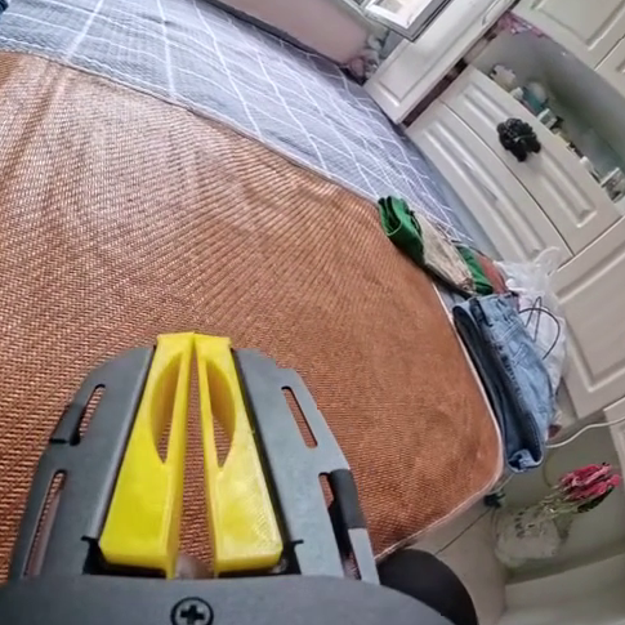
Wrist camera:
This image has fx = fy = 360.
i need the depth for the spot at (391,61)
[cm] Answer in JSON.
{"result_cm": 320.3}

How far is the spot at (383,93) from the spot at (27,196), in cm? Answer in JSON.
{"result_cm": 362.4}

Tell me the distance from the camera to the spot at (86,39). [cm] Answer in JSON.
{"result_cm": 81.2}

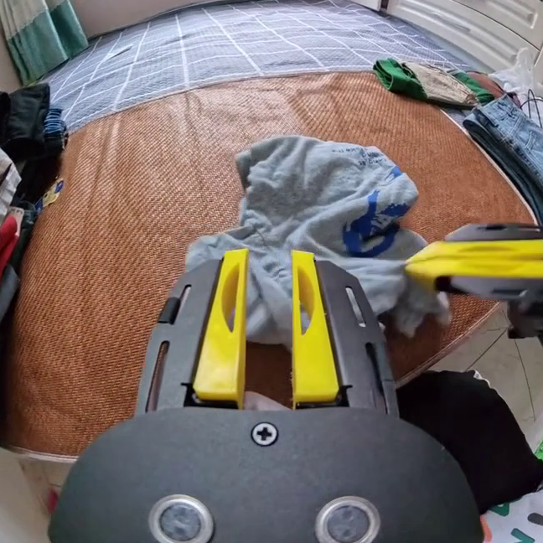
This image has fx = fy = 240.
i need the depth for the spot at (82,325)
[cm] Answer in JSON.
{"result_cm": 41.0}

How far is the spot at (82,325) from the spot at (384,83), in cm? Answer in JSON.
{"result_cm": 138.4}

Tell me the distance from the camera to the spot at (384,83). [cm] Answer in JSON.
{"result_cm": 78.0}

